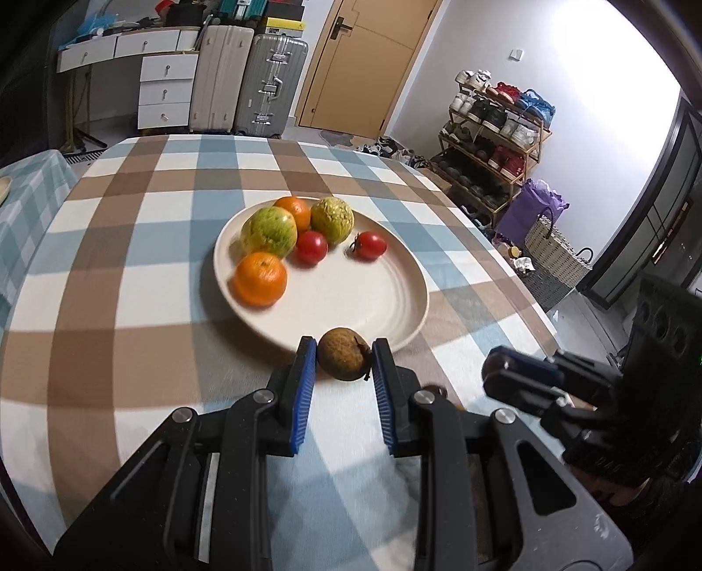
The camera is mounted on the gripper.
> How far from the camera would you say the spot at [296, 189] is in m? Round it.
0.42
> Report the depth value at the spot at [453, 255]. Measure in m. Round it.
0.44
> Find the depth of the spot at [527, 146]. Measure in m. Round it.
1.33
